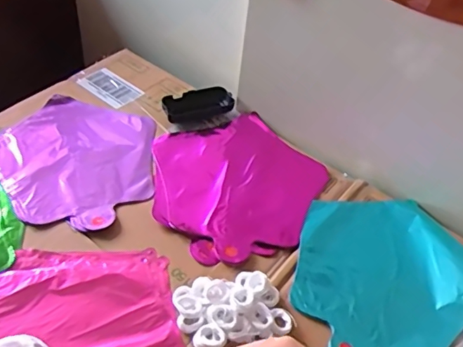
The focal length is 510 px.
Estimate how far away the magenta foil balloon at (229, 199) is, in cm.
68.9
